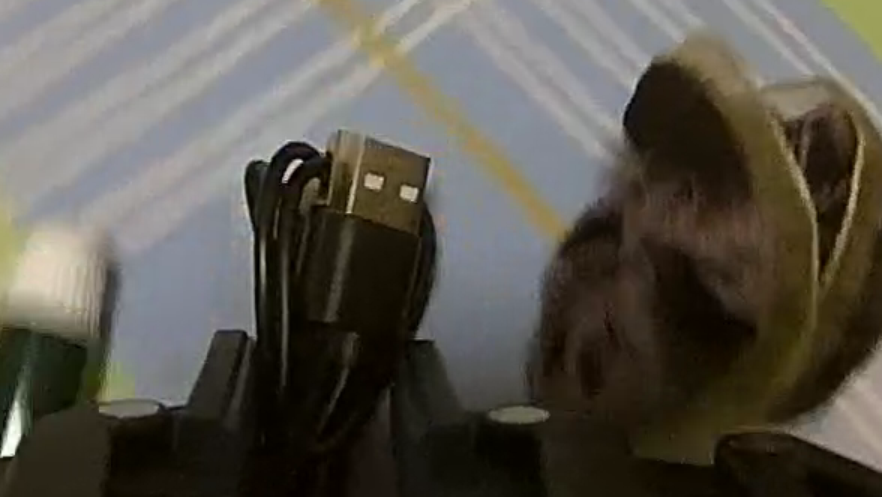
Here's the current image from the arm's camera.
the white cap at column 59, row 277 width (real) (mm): 15
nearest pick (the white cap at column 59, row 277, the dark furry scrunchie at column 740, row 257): dark furry scrunchie
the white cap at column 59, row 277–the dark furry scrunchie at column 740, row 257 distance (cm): 9.8
